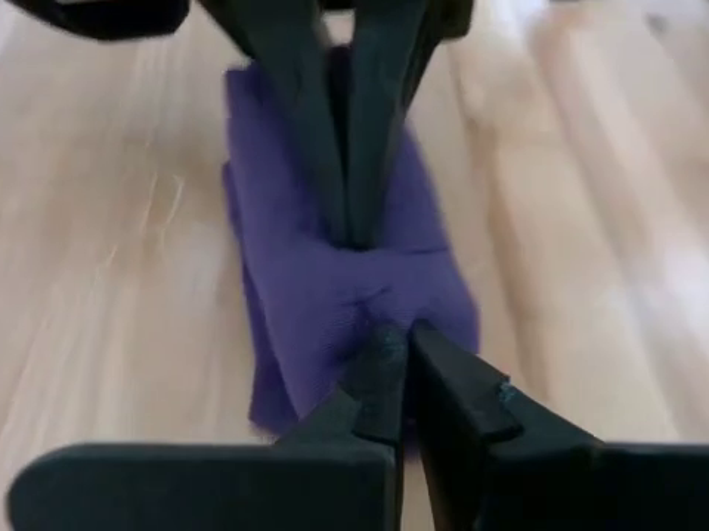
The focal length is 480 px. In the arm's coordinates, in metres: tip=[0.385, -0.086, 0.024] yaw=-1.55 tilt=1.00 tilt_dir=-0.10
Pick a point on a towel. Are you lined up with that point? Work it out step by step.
Towel: at (327, 266)
Spot straight below the gripper: (376, 405)
Offset right in the image ≈ -0.020 m
Offset up in the image ≈ 0.017 m
Image right, in the arm's axes = (cos(yaw), sin(yaw)) = (cos(-1.55), sin(-1.55)) = (0.021, -1.000)
Image up, in the arm's axes = (-sin(yaw), cos(yaw)) = (1.000, 0.021)
Move = offset right × image right + offset up × image up = -0.020 × (0.021, -1.000) + 0.017 × (1.000, 0.021) = (0.017, 0.020) m
New position = tip + move = (0.385, -0.086) + (0.017, 0.020) = (0.402, -0.066) m
Length of the move = √(0.017² + 0.020²) = 0.026 m
Lined up (within 0.02 m)? 0.026 ≥ 0.02, so no
